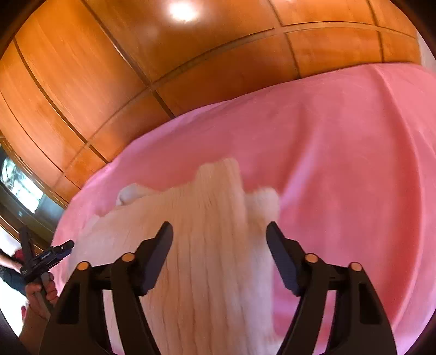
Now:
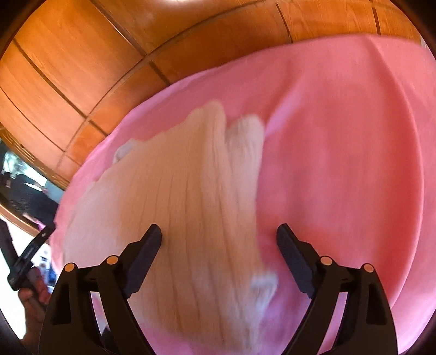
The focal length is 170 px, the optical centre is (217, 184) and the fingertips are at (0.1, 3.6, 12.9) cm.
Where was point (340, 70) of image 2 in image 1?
[353, 117]
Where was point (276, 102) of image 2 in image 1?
[292, 164]
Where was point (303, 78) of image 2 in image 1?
[317, 130]
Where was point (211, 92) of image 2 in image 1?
[219, 136]
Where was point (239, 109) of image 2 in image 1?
[252, 166]
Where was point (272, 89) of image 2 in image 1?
[287, 143]
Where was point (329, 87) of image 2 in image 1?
[343, 142]
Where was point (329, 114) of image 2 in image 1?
[345, 180]
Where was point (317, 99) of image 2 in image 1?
[332, 158]
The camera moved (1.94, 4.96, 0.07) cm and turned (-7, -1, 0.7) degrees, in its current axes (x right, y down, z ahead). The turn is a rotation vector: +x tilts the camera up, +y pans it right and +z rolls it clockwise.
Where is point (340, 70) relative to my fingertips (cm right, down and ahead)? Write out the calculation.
In image 1: (353, 117)
Lens distortion: too large to triangulate
Depth ≈ 15.1 cm
Right of the camera ≈ 17.6 cm
Down from the camera ≈ -16.4 cm
From the fingertips = (right, down, depth) - fingertips = (17.6, -16.4, 15.1) - (0.1, 3.6, 12.9) = (17.5, -20.0, 2.2) cm
Between the fingers? no
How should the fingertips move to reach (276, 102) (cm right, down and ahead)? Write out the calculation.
In image 1: (292, 164)
Lens distortion: too large to triangulate
Depth ≈ 18.2 cm
Right of the camera ≈ 7.2 cm
Down from the camera ≈ -10.0 cm
From the fingertips = (right, down, depth) - fingertips = (7.2, -10.0, 18.2) - (0.1, 3.6, 12.9) = (7.1, -13.6, 5.3) cm
Between the fingers? no
